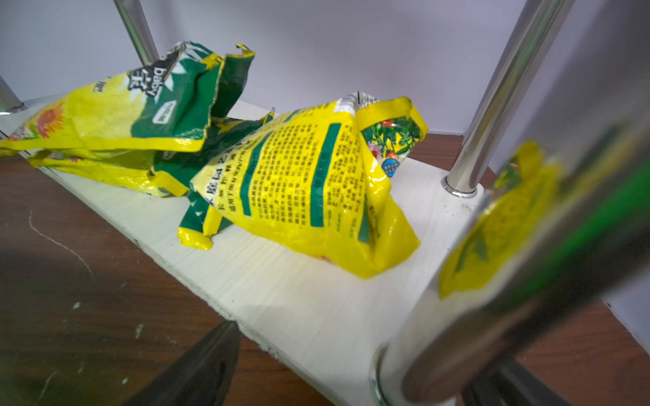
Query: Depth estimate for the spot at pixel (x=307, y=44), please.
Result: approximately 34.1 cm
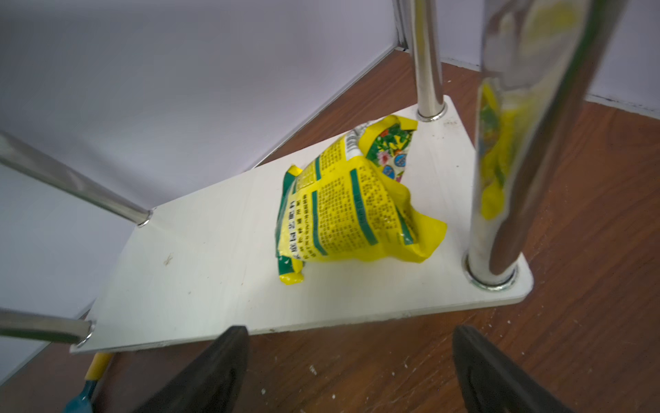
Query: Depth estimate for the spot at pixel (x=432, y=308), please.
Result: approximately 15.7 cm
